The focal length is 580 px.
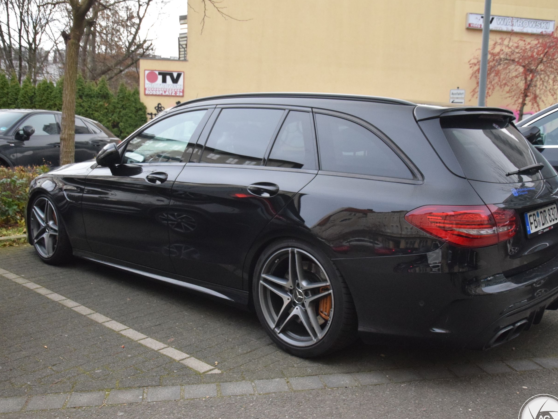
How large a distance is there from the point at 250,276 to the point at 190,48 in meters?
27.2

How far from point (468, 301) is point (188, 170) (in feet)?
7.37

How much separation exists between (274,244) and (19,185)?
5.47 metres

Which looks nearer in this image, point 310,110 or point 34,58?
point 310,110

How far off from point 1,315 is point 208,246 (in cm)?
171

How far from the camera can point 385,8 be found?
98.3ft

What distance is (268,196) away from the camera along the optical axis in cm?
366

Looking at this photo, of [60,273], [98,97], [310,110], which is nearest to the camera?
[310,110]

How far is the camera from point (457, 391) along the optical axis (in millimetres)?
3148

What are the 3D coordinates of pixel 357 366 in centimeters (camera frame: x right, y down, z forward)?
(48, 95, 350)

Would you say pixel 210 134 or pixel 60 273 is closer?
pixel 210 134

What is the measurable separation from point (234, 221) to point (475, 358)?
1.77m

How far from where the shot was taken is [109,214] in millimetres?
4868

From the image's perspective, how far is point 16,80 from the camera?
23707mm

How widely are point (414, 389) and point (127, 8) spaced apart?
32506mm

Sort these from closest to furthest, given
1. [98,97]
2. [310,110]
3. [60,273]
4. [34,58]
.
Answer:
1. [310,110]
2. [60,273]
3. [98,97]
4. [34,58]

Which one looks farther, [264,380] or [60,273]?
[60,273]

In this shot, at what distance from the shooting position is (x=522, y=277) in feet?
10.3

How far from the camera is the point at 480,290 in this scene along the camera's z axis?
9.61ft

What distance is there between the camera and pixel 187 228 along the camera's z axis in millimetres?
4178

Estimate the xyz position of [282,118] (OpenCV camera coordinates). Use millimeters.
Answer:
(24, -610, 3910)

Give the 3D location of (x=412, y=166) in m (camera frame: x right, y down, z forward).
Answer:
(0.73, -0.23, 3.17)

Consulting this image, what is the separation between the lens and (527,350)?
12.3ft
